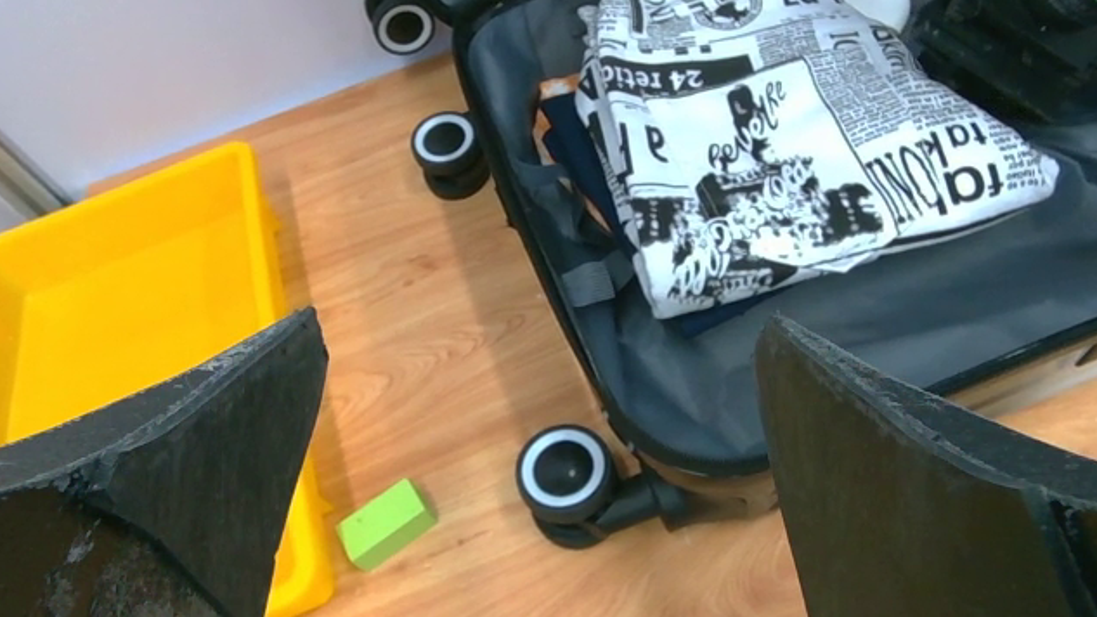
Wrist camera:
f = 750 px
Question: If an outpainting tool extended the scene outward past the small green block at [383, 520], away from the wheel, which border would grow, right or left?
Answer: left

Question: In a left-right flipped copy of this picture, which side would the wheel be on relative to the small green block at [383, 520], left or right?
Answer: left

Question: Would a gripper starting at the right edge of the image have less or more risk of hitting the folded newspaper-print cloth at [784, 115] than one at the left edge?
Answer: more

